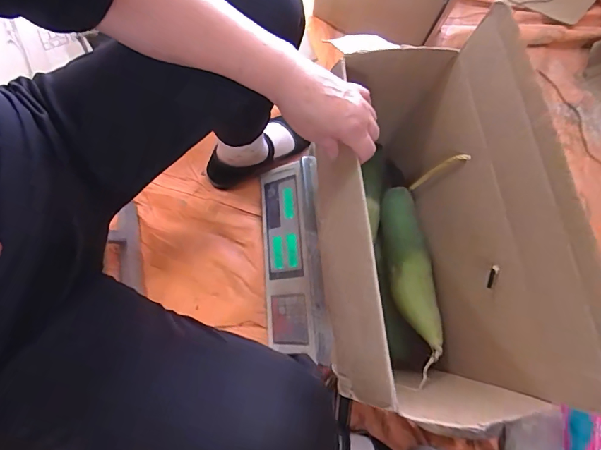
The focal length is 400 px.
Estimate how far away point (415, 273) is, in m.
0.514
